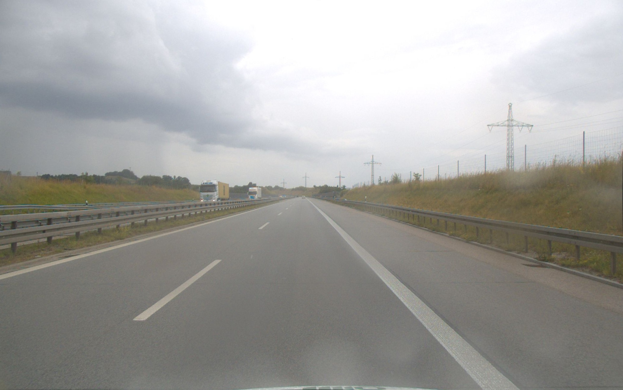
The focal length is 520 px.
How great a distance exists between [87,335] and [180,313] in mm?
1317

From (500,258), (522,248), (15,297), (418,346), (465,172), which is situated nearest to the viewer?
(418,346)

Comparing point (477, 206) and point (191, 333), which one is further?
point (477, 206)

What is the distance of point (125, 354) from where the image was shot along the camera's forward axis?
16.6 feet

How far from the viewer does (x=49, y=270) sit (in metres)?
10.8

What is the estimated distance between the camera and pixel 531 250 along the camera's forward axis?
14.4m

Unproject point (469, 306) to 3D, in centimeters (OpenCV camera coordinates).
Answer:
(218, 156, 748)

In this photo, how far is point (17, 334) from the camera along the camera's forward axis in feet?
19.0

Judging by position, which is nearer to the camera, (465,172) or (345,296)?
(345,296)

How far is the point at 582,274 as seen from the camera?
10756 mm

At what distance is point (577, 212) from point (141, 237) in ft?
51.2

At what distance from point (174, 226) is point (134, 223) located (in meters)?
4.71

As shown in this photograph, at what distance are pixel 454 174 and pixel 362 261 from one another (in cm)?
2622

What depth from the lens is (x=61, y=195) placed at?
5609 cm

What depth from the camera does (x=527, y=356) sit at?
5.10 m

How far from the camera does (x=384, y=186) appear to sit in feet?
200

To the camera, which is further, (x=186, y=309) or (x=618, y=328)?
(x=186, y=309)

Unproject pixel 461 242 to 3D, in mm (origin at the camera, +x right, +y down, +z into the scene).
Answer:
(4976, 1670, 17953)

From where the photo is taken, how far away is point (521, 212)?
19359 millimetres

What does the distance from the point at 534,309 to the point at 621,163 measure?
1176 cm

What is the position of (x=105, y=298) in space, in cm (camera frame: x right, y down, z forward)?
(-318, 152, 790)

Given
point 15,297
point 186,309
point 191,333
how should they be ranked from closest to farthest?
point 191,333, point 186,309, point 15,297

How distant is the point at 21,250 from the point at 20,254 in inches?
16.4
